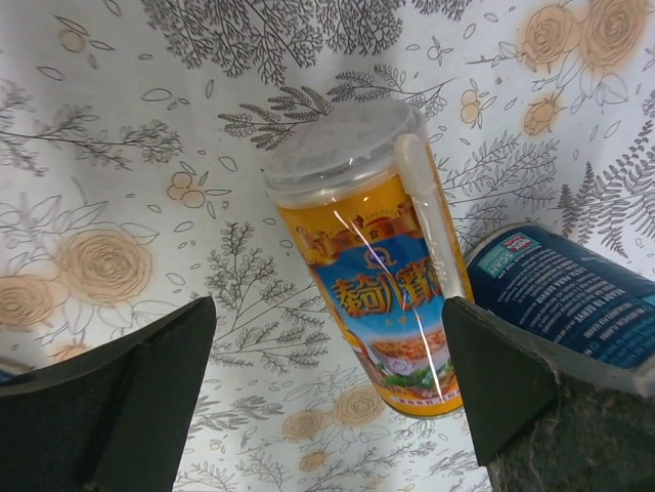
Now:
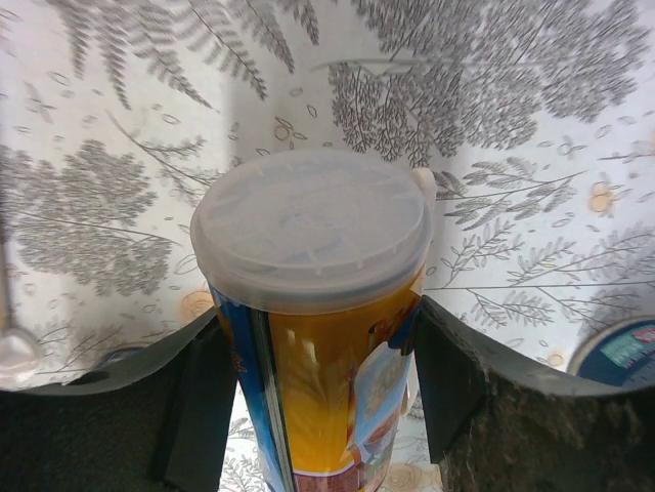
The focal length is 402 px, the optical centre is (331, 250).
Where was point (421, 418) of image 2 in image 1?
[314, 364]
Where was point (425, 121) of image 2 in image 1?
[272, 20]
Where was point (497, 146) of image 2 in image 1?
[362, 51]
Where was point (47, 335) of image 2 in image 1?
out of view
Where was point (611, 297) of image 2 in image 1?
[483, 211]
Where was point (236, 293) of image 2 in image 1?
moved
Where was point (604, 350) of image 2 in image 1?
[480, 264]
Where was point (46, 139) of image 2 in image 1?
out of view
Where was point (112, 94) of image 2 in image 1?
out of view
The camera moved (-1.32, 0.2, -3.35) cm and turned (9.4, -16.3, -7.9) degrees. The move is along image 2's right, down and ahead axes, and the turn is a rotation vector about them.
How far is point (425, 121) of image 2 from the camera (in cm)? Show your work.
Match in image 1: (272, 20)
Lens distortion: small
With the camera's turn undone = (272, 20) rotated by (-9.4, 16.3, 7.9) degrees = (413, 101)
Disparity in y = 101 - 121 = -20 px
Pixels from centre = 101 - 250 = -149 px
Depth = (focal length * move down - pixels from centre * move ahead) / disparity = (402 * 0.2 - (-149) * (-3.35)) / (-20) = (80.4 - 499.15) / (-20) = -418.75 / (-20) = 20.9 cm
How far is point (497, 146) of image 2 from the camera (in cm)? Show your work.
Match in image 1: (362, 51)
Lens distortion: small
With the camera's turn undone = (362, 51) rotated by (-9.4, 16.3, 7.9) degrees = (500, 131)
Disparity in y = 131 - 146 = -15 px
Pixels from centre = 131 - 250 = -119 px
Depth = (focal length * move down - pixels from centre * move ahead) / disparity = (402 * 0.2 - (-119) * (-3.35)) / (-15) = (80.4 - 398.65) / (-15) = -318.25 / (-15) = 21.2 cm
